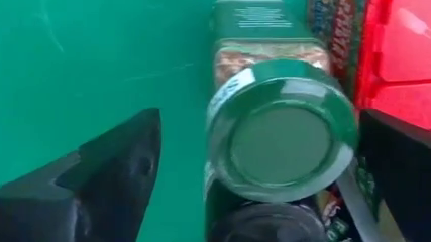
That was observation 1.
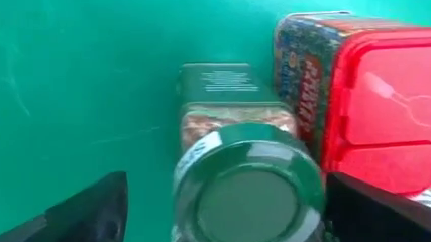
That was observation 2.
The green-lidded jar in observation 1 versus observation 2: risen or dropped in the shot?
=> risen
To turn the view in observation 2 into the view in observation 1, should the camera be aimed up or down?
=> down
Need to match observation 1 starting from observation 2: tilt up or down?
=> down
